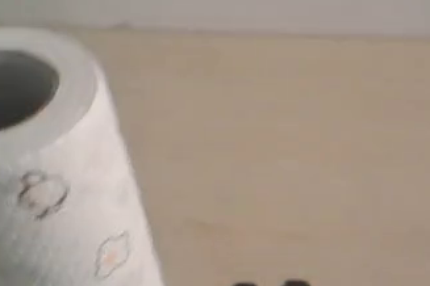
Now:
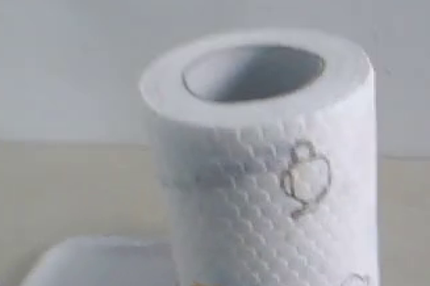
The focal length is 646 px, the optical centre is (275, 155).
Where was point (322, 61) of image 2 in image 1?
[56, 75]
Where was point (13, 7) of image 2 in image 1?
out of view
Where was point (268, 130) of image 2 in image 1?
out of view
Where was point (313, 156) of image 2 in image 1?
[45, 179]
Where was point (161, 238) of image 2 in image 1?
out of view
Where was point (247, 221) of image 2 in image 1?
out of view
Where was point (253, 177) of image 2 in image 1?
out of view
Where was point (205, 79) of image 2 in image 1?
out of view
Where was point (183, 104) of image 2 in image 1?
out of view
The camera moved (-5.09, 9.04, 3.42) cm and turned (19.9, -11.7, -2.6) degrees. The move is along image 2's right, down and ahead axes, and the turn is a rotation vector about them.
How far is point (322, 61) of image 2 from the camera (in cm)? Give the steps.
Same point in image 1: (56, 75)
Lens distortion: small
With the camera's turn undone = (56, 75) rotated by (-19.9, 11.7, 2.6) degrees = (193, 295)
Disparity in y = 295 - 61 = 234 px
Pixels from centre = 295 - 155 = 140 px
Depth = (focal length × move down - pixels from centre × move ahead) / disparity = (646 × 9.04 - 140 × 3.42) / 234 = (5839.84 - 478.8) / 234 = 5361.04 / 234 = 22.9 cm
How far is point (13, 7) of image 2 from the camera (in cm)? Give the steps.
Same point in image 1: out of view, so can't triangulate
Estimated depth ≈ 65.4 cm
